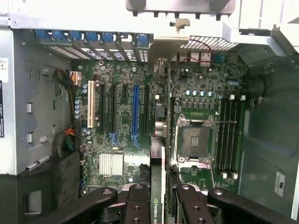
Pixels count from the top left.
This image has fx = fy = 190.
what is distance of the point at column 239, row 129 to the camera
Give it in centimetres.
Roughly 35.2 centimetres from the viewpoint.

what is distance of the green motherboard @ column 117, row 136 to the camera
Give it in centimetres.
Roughly 35.5 centimetres from the viewpoint.

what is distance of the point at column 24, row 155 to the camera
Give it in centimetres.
Roughly 22.5 centimetres from the viewpoint.

